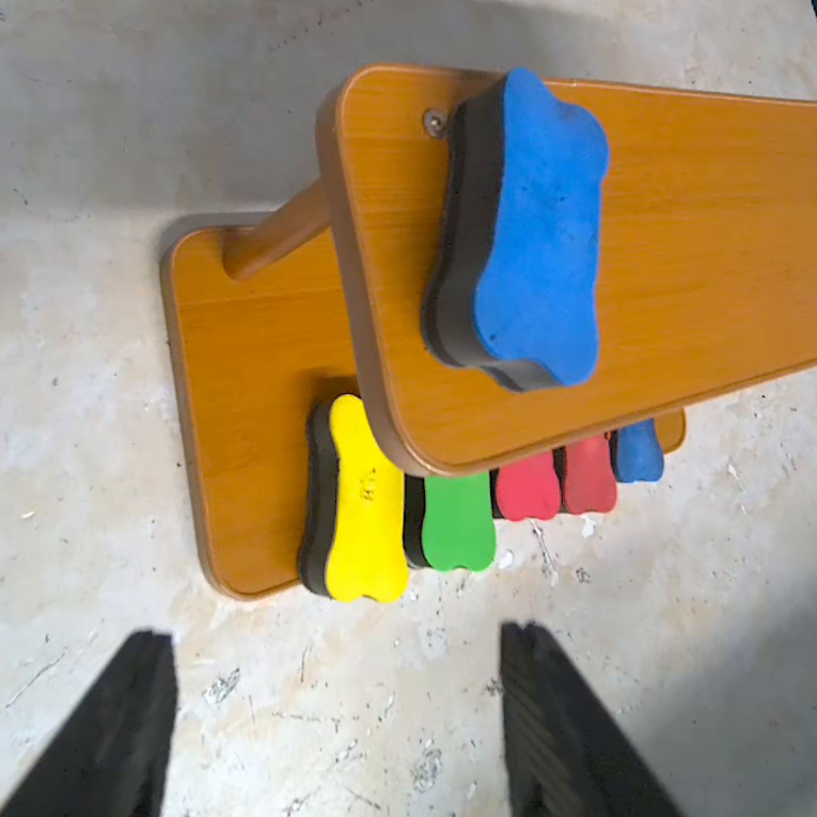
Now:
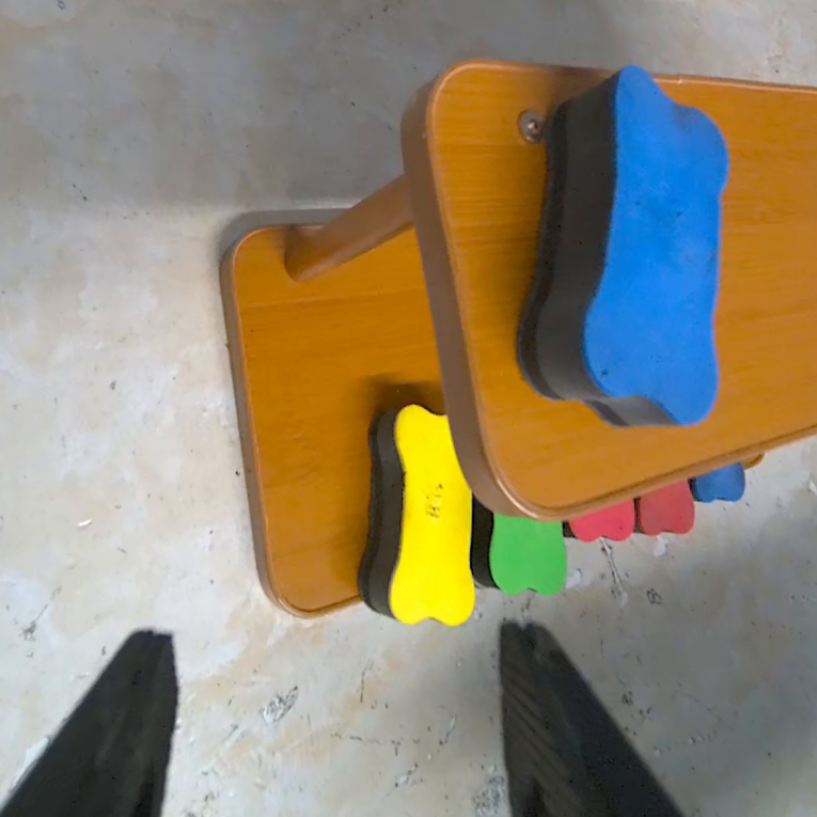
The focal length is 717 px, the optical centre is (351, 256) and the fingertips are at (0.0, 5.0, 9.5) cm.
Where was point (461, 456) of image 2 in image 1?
[373, 423]
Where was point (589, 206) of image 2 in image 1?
[482, 192]
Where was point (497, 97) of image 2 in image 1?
[402, 97]
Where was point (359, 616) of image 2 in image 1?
[298, 598]
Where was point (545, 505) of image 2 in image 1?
[448, 462]
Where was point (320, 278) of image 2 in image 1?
[256, 276]
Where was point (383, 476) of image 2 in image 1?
[320, 463]
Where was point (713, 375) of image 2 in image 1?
[595, 340]
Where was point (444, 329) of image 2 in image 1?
[354, 305]
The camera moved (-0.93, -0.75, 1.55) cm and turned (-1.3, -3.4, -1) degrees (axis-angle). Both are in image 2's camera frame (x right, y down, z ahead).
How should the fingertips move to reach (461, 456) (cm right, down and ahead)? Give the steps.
Same point in image 1: (373, 423)
Lens distortion: small
Corrected for the turn = (373, 423) rotated by (1.3, 3.4, 1) degrees = (413, 407)
Disparity in y = 407 - 456 = -49 px
Pixels from centre = 407 - 256 = 151 px
Depth = (focal length × move down - pixels from centre × move ahead) / disparity = (717 × (-0.75) - 151 × 1.55) / (-49) = (-537.75 - 234.05) / (-49) = -771.8 / (-49) = 15.8 cm
Right of the camera ≈ 2.4 cm
Down from the camera ≈ 4.1 cm
From the fingertips = (right, down, depth) - fingertips = (2.4, 4.1, 15.8) - (0.0, 5.0, 9.5) = (2.4, -0.9, 6.3) cm
Between the fingers? no
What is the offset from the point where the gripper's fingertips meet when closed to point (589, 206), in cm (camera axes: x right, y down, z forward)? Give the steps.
Same point in image 1: (482, 192)
Lens distortion: small
Corrected for the turn = (482, 192) rotated by (1.3, 3.4, 1) degrees = (528, 177)
Disparity in x = 528 - 589 = -61 px
Pixels from centre = 528 - 351 = 177 px
Depth = (focal length × move right - pixels from centre × move ahead) / disparity = (717 × (-0.93) - 177 × 1.55) / (-61) = (-666.81 - 274.35) / (-61) = -941.16 / (-61) = 15.4 cm
Right of the camera = (x - centre x) × depth / focal length = (589 - 351) × 15.4 / 717 = 5.1 cm
Down from the camera = (y - centre y) × depth / focal length = (206 - 256) × 15.4 / 717 = -1.1 cm
From the fingertips = (right, down, depth) - fingertips = (5.1, -1.1, 15.4) - (0.0, 5.0, 9.5) = (5.1, -6.1, 5.9) cm
Between the fingers? no
